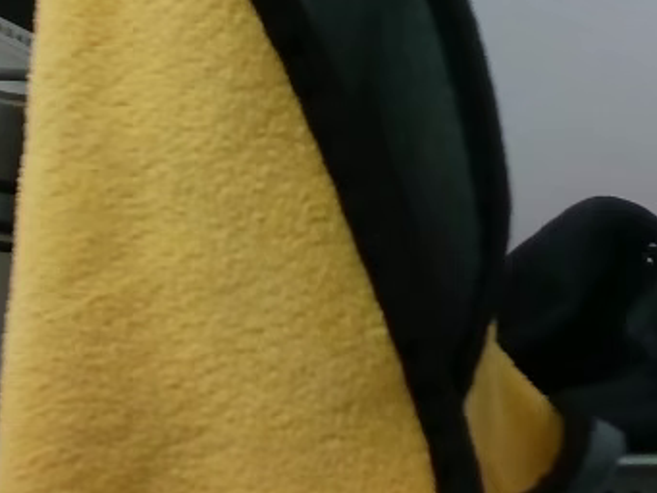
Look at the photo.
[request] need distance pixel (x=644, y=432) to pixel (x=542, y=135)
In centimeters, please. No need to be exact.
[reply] Somewhere around 33 cm.
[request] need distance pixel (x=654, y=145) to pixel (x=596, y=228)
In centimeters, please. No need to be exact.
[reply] Somewhere around 26 cm.
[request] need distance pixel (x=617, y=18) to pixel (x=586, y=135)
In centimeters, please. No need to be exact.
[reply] Somewhere around 8 cm.
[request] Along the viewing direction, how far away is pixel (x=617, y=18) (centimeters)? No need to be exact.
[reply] Looks like 72 cm.
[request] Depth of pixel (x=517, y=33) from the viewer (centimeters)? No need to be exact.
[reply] Roughly 71 cm.
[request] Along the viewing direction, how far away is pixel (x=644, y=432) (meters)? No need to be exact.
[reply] Depth: 0.41 m.
